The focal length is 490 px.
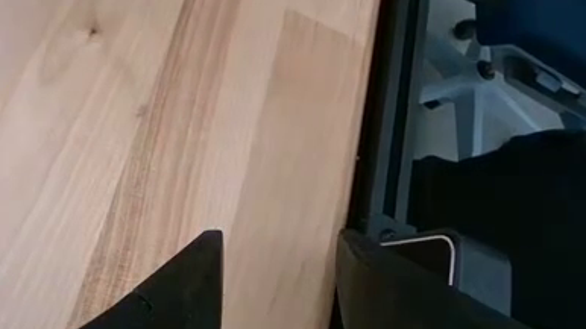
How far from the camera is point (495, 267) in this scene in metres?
0.169

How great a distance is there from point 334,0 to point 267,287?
147 mm

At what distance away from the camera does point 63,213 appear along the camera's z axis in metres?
0.162

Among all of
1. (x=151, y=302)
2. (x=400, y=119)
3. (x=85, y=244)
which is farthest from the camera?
(x=400, y=119)

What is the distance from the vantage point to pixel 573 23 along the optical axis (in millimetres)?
849

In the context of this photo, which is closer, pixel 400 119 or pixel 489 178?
pixel 400 119

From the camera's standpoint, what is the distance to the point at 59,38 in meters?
0.179

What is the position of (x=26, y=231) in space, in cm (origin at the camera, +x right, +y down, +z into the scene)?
(-9.0, 2.3, 15.5)

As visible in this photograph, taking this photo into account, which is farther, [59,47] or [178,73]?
[178,73]

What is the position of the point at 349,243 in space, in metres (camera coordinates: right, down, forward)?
(0.011, 0.016, 0.100)

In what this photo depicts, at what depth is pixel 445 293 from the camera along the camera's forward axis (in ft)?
0.255

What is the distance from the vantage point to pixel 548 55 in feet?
2.781

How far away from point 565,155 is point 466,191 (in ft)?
0.333

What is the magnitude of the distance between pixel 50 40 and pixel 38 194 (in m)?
0.061

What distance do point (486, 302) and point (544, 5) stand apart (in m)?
0.800

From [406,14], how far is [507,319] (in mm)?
224

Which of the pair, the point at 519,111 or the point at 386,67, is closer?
the point at 386,67

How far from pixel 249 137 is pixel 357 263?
12.2 cm

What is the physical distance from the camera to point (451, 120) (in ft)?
4.603

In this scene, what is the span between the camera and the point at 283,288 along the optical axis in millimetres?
194

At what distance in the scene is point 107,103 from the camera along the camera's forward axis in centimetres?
18.1

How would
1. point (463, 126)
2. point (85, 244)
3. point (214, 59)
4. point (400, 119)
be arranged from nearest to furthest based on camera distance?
1. point (85, 244)
2. point (214, 59)
3. point (400, 119)
4. point (463, 126)

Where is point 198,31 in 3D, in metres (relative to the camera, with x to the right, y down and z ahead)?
(-0.041, -0.058, 0.209)
